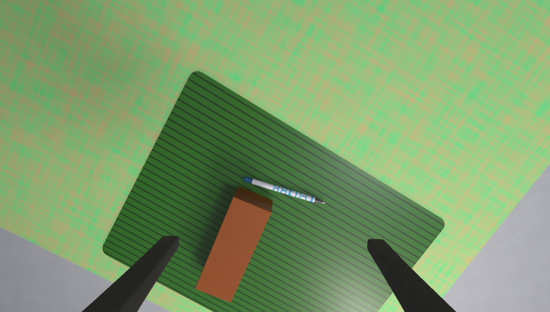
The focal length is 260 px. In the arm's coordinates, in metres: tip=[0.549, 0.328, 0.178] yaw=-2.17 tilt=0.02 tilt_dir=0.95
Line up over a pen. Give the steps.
Pen: at (282, 190)
Spot straight below the gripper: (278, 151)
Error right in the image ≈ 0.005 m
Error up in the image ≈ -0.048 m
Image right, in the arm's axes = (cos(yaw), sin(yaw)) = (cos(-2.17), sin(-2.17)) = (-0.564, -0.826)
Image up, in the arm's axes = (-sin(yaw), cos(yaw)) = (0.826, -0.564)
Move = error right × image right + error up × image up = 0.005 × (-0.564, -0.826) + (-0.048) × (0.826, -0.564) = (-0.042, 0.023) m
Goal = tip + move = (0.549, 0.328) + (-0.042, 0.023) = (0.507, 0.351) m
Length of the move = √((-0.042)² + 0.023²) = 0.048 m
Lined up before the move (within 0.02 m)? 0.048 ≥ 0.02, so no
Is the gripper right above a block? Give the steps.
Block: at (235, 244)
Spot straight below the gripper: (278, 151)
Error right in the image ≈ -0.052 m
Error up in the image ≈ -0.107 m
Image right, in the arm's axes = (cos(yaw), sin(yaw)) = (cos(-2.17), sin(-2.17)) = (-0.564, -0.826)
Image up, in the arm's axes = (-sin(yaw), cos(yaw)) = (0.826, -0.564)
Move = error right × image right + error up × image up = -0.052 × (-0.564, -0.826) + (-0.107) × (0.826, -0.564) = (-0.059, 0.103) m
Goal = tip + move = (0.549, 0.328) + (-0.059, 0.103) = (0.490, 0.431) m
Length of the move = √((-0.059)² + 0.103²) = 0.119 m
Lined up (within 0.02 m)? 0.119 ≥ 0.02, so no
